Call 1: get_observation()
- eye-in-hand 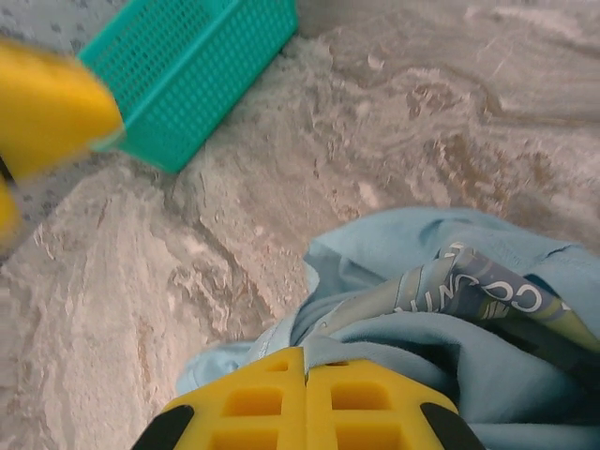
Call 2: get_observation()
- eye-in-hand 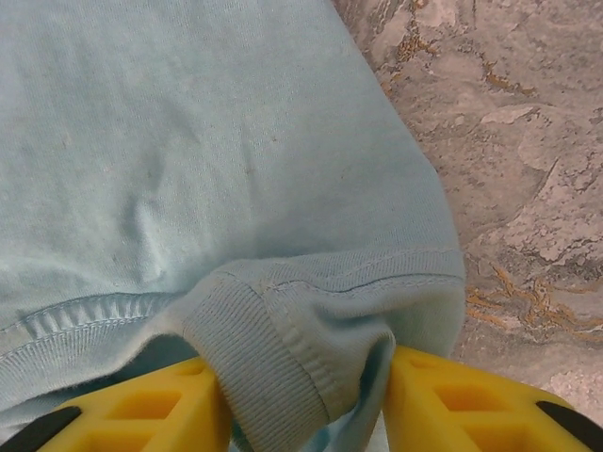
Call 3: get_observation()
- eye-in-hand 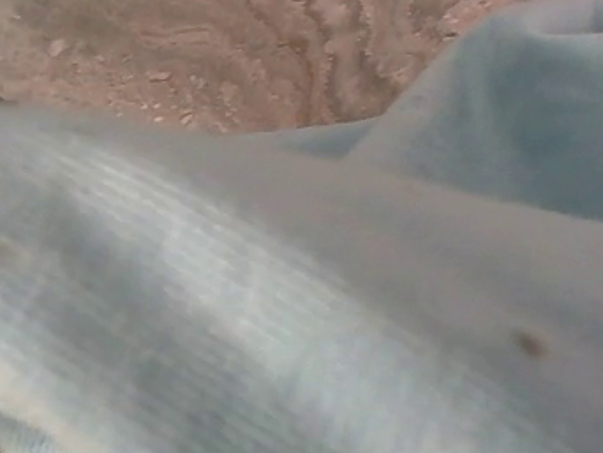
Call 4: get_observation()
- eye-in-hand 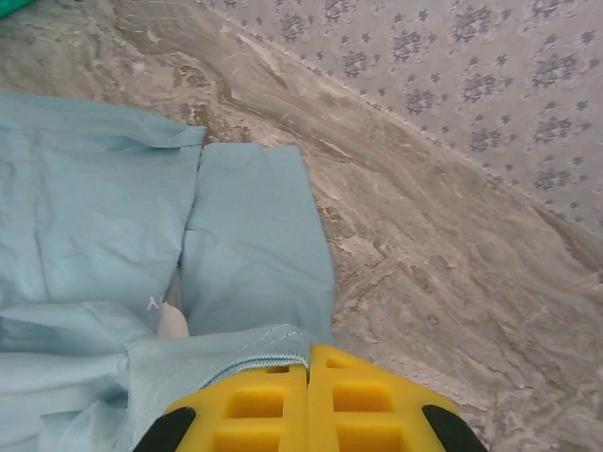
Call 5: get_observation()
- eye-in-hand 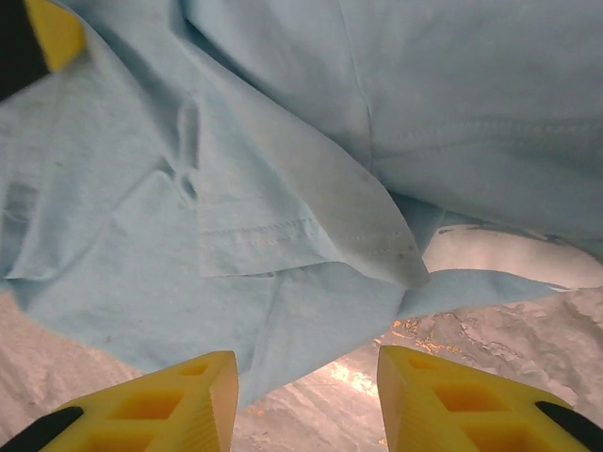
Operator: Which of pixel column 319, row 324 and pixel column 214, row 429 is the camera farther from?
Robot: pixel column 319, row 324
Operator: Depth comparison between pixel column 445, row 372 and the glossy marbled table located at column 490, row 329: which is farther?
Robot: glossy marbled table located at column 490, row 329
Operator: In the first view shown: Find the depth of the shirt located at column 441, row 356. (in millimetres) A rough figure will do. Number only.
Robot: 116
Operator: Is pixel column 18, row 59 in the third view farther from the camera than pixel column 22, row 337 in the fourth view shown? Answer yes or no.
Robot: yes
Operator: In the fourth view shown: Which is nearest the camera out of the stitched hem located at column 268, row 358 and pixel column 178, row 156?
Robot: stitched hem located at column 268, row 358
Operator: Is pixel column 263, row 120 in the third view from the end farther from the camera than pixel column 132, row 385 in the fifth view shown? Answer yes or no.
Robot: yes
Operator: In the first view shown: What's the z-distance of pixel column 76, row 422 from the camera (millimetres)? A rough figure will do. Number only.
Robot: 348
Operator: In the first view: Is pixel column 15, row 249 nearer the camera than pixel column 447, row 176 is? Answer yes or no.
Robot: no
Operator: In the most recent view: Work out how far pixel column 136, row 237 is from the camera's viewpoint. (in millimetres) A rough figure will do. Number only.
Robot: 222
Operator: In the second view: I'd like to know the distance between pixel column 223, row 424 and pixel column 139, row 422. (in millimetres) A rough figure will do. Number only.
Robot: 24
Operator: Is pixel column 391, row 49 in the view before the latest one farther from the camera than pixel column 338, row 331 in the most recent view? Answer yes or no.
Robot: yes
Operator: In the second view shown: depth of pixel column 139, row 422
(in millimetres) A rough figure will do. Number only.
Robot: 61
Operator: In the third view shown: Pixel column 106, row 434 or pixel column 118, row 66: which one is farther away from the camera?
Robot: pixel column 118, row 66
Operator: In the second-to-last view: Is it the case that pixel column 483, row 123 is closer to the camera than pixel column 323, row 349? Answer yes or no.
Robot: no
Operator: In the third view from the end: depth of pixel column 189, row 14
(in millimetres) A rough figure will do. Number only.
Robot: 313
